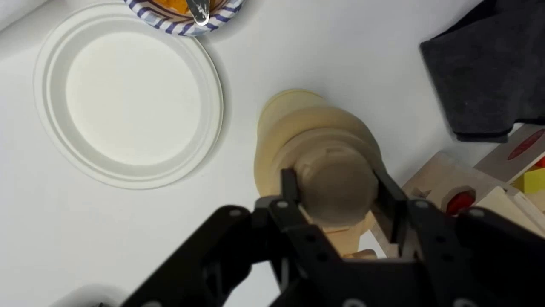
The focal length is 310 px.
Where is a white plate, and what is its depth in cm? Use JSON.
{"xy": [131, 98], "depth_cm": 38.8}
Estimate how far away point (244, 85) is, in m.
0.387
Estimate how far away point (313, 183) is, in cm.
15.3
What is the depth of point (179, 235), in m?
0.444
